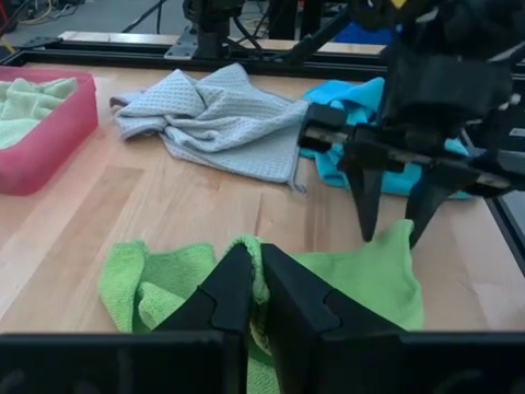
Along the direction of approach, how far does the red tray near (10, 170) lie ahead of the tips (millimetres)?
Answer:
253 millimetres
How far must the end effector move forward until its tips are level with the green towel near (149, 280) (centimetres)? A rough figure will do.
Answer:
15 centimetres
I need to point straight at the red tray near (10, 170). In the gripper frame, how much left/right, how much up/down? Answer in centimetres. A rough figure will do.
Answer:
23 centimetres to the left, 4 centimetres down
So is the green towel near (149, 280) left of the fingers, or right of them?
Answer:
left
